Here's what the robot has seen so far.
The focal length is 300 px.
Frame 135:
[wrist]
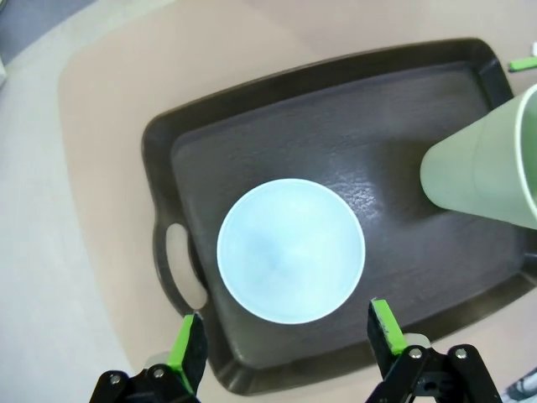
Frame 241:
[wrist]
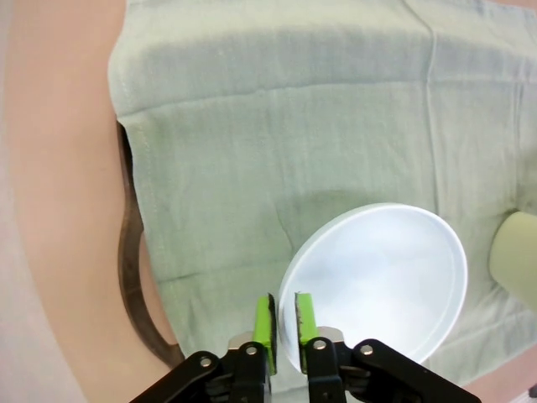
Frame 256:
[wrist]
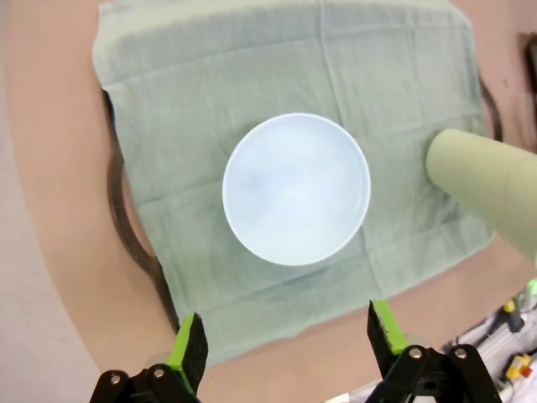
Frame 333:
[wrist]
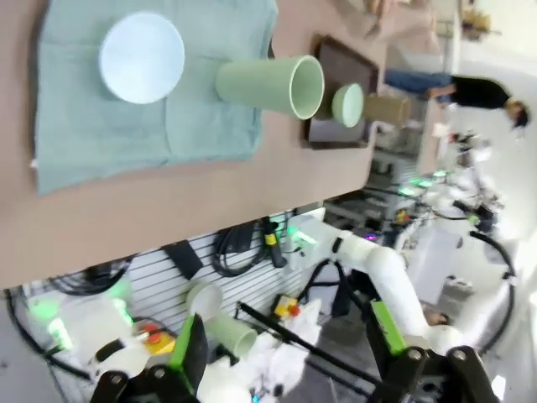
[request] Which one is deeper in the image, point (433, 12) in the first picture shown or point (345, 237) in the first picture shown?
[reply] Point (433, 12) in the first picture shown.
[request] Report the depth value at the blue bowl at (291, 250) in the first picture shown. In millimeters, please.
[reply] 249 mm.
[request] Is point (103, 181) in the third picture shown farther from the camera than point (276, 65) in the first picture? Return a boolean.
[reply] False
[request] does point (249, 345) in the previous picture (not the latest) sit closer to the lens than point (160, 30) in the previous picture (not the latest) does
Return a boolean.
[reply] False
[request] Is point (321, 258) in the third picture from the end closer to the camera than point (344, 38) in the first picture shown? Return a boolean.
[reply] True
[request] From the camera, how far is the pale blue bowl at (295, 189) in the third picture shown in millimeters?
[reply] 262 mm.
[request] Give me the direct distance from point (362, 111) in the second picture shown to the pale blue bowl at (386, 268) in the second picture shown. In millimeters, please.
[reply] 99 mm.
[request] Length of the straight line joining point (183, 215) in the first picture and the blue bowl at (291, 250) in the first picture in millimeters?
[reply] 107 mm.
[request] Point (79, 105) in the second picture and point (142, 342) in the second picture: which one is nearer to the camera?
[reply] Point (79, 105) in the second picture.
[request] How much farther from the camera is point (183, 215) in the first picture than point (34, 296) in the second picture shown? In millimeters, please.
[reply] 109 mm.
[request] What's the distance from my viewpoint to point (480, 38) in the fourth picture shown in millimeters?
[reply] 2536 mm.
